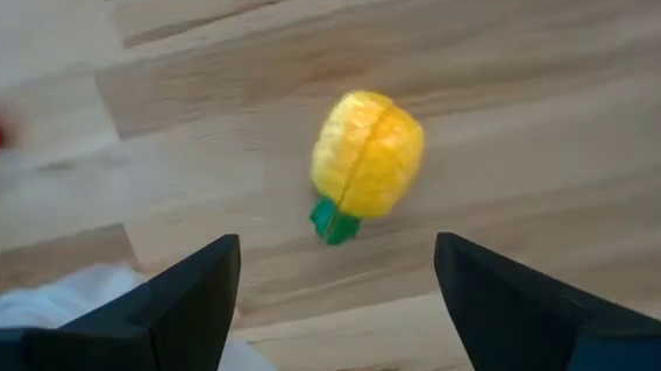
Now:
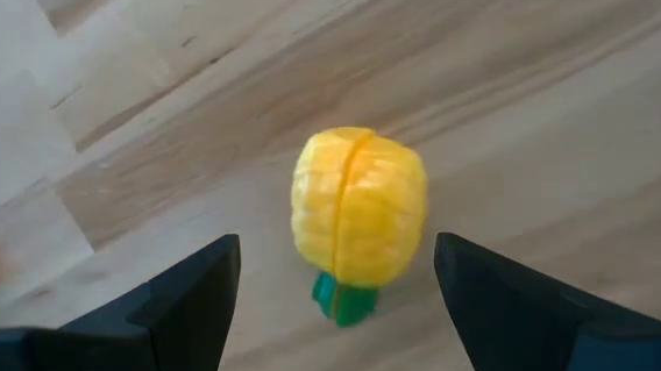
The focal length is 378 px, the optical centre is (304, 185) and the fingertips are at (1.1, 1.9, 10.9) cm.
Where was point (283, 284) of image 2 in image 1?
[284, 203]
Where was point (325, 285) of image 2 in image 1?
[324, 210]
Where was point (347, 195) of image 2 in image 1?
[371, 147]
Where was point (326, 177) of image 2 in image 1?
[357, 130]
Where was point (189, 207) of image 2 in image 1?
[220, 122]
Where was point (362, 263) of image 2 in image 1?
[363, 199]
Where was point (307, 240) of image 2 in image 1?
[326, 173]
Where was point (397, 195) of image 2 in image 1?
[404, 155]
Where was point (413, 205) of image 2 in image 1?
[411, 164]
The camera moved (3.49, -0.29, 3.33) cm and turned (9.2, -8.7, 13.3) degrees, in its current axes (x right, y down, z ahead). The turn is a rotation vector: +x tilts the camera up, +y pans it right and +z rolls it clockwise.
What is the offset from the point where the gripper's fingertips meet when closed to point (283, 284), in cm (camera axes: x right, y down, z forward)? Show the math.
In image 1: (284, 203)
Lens distortion: small
Corrected for the turn = (284, 203) rotated by (-9.2, 8.7, -13.3) degrees = (353, 262)
Disparity in x = 353 − 283 = 70 px
Pixels from centre = 353 − 304 = 49 px
Depth = (focal length × move right − pixels from centre × move ahead) ÷ disparity = (378 × 3.49 − 49 × 3.33) ÷ 70 = (1319.22 − 163.17) ÷ 70 = 1156.05 ÷ 70 = 16.5 cm
Right of the camera = (x − centre x) × depth ÷ focal length = (283 − 304) × 16.5 ÷ 378 = -0.9 cm
Down from the camera = (y − centre y) × depth ÷ focal length = (284 − 185) × 16.5 ÷ 378 = 4.3 cm
From the fingertips = (right, down, depth) − fingertips = (-0.9, 4.3, 16.5) − (1.1, 1.9, 10.9) = (-2.0, 2.4, 5.6) cm
Between the fingers? no
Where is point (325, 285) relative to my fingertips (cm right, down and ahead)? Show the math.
In image 1: (324, 210)
Lens distortion: small
Corrected for the turn = (324, 210) rotated by (-9.2, 8.7, -13.3) degrees = (396, 260)
Disparity in x = 396 − 325 = 71 px
Pixels from centre = 396 − 304 = 92 px
Depth = (focal length × move right − pixels from centre × move ahead) ÷ disparity = (378 × 3.49 − 92 × 3.33) ÷ 71 = (1319.22 − 306.36) ÷ 71 = 1012.86 ÷ 71 = 14.3 cm
Right of the camera = (x − centre x) × depth ÷ focal length = (325 − 304) × 14.3 ÷ 378 = 0.8 cm
Down from the camera = (y − centre y) × depth ÷ focal length = (285 − 185) × 14.3 ÷ 378 = 3.8 cm
From the fingertips = (right, down, depth) − fingertips = (0.8, 3.8, 14.3) − (1.1, 1.9, 10.9) = (-0.3, 1.9, 3.4) cm
Between the fingers? no
